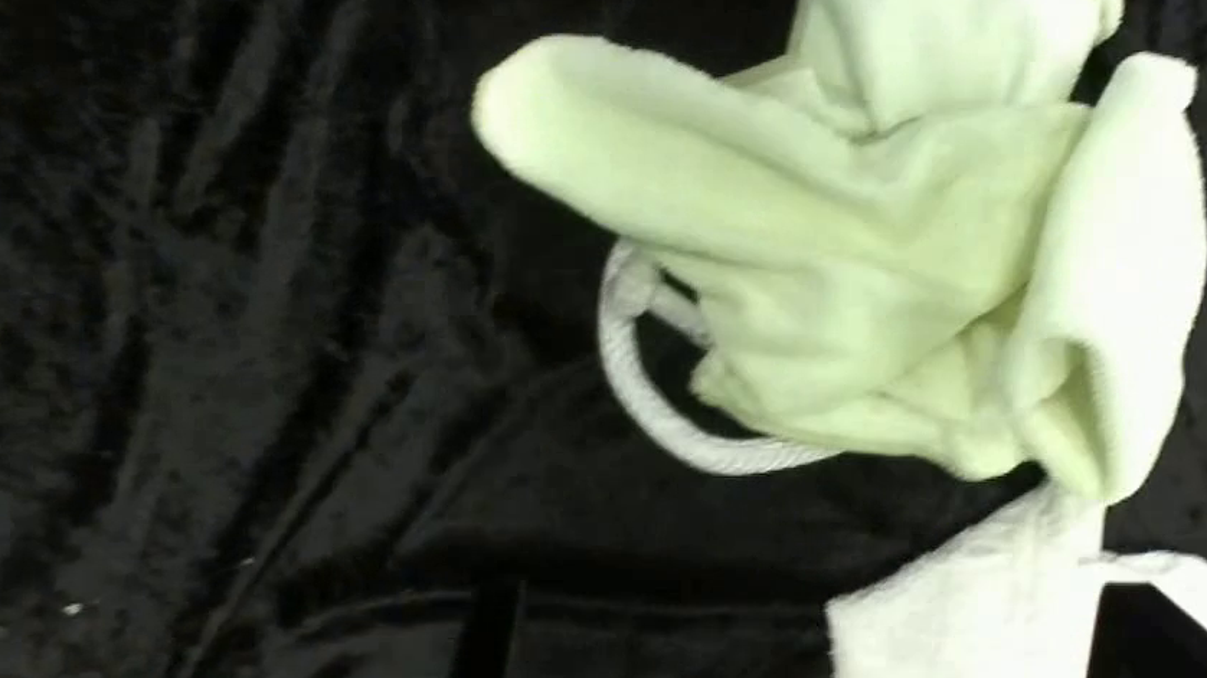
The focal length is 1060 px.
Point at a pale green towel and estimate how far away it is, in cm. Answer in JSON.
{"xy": [926, 229], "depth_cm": 31.8}
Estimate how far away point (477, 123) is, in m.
0.370
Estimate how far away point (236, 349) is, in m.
0.374
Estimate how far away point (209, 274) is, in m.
0.371
